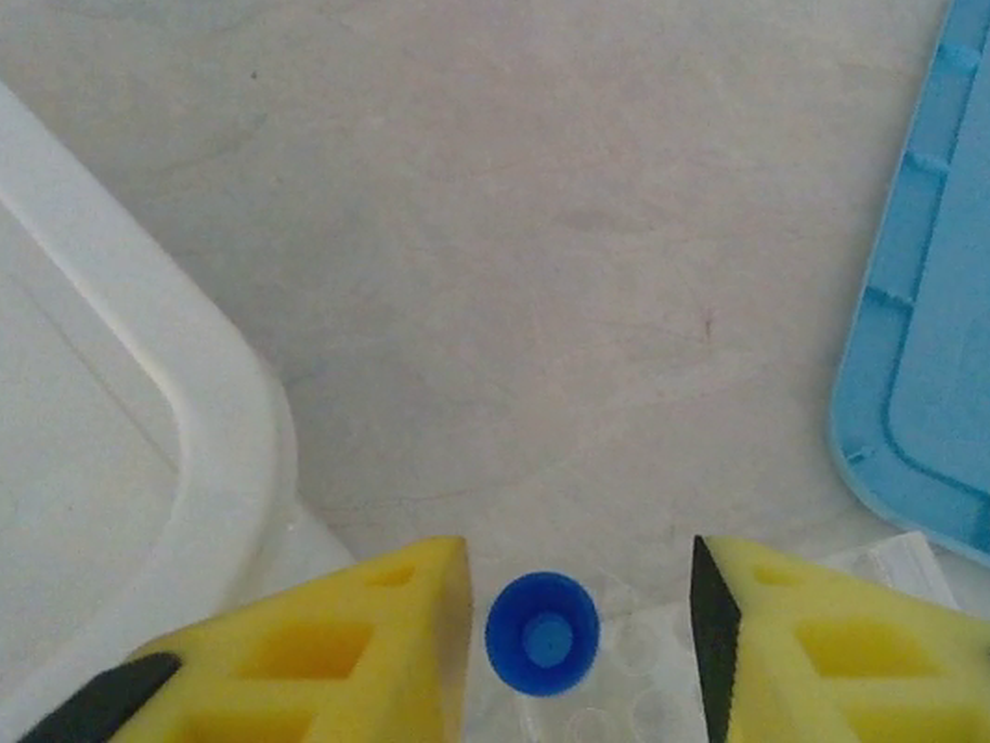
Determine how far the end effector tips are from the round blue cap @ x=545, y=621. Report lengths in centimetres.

1.2 centimetres.

